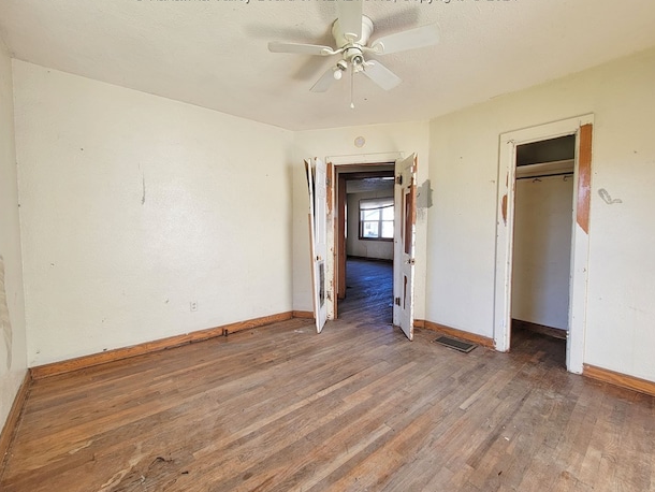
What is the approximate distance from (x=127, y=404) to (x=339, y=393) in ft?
5.14

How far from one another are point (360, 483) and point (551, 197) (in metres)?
3.57

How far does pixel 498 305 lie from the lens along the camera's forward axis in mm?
3010

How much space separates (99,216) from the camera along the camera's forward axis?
2631 mm

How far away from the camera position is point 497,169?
9.77 ft

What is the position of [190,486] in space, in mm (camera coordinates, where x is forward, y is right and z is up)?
(1447, -685, -1199)

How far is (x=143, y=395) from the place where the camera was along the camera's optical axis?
221 cm

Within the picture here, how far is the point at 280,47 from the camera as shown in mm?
1726

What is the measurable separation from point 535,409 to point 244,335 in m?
2.82

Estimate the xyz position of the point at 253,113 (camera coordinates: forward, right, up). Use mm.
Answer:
(3328, -859, 1551)

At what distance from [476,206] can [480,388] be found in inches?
71.8

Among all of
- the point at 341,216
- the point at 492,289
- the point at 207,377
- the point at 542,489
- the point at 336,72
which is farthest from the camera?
the point at 341,216

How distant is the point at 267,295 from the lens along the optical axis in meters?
3.85

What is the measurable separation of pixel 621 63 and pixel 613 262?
1.56 m

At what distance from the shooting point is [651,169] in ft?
7.11

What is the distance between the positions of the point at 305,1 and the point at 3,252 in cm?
247

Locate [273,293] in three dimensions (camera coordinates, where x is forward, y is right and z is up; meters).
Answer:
(3.90, -0.74, -0.64)

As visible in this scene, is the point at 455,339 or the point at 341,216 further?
the point at 341,216

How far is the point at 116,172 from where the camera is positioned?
2697 mm

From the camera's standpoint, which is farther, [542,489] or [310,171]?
[310,171]

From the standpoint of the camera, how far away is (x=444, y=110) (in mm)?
3238

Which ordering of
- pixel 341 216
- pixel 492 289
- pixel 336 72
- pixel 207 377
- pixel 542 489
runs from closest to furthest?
pixel 542 489 < pixel 336 72 < pixel 207 377 < pixel 492 289 < pixel 341 216

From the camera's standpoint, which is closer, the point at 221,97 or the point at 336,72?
the point at 336,72
